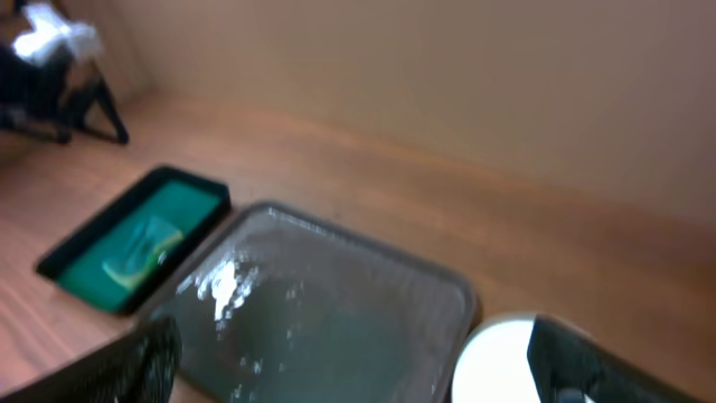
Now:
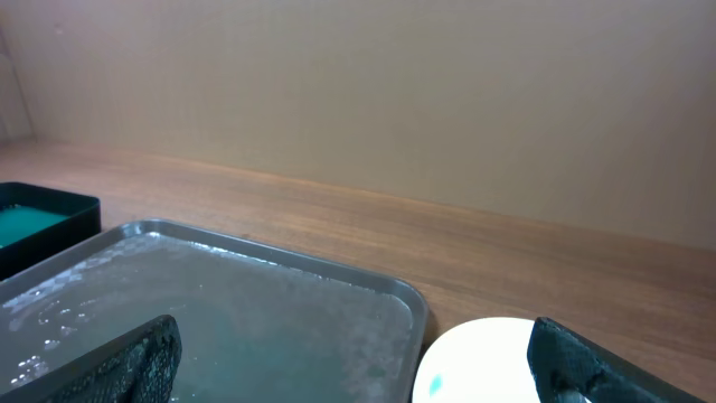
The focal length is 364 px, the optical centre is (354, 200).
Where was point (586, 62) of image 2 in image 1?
[690, 65]
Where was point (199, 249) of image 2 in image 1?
[304, 228]
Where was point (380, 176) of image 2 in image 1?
[453, 147]
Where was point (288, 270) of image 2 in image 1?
[372, 254]
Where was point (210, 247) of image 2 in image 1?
[313, 227]
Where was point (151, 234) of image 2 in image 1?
[268, 213]
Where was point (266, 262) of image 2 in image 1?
[355, 245]
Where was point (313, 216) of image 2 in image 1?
[391, 192]
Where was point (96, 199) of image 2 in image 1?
[226, 186]
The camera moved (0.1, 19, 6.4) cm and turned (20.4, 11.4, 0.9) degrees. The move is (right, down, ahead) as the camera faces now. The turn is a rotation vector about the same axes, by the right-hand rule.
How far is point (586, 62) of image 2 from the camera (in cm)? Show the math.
Match in image 1: (690, 65)
Lens distortion: small
Without the rotation = (690, 65) rotated by (-20.4, -11.4, -0.9) degrees = (560, 205)
Disparity in y = 205 - 62 = 143 px
Pixels from centre = 205 - 200 = 5 px
Depth = (focal length * move down - pixels from centre * move ahead) / disparity = (364 * 19 - 5 * 6.4) / 143 = (6916 - 32) / 143 = 6884 / 143 = 48.1 cm
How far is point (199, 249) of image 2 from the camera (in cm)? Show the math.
Match in image 1: (304, 228)
Lens distortion: small
Without the rotation = (304, 228) rotated by (-20.4, -11.4, -0.9) degrees = (219, 376)
Disparity in y = 376 - 249 = 127 px
Pixels from centre = 376 - 200 = 176 px
Depth = (focal length * move down - pixels from centre * move ahead) / disparity = (364 * 19 - 176 * 6.4) / 127 = (6916 - 1126.4) / 127 = 5789.6 / 127 = 45.6 cm
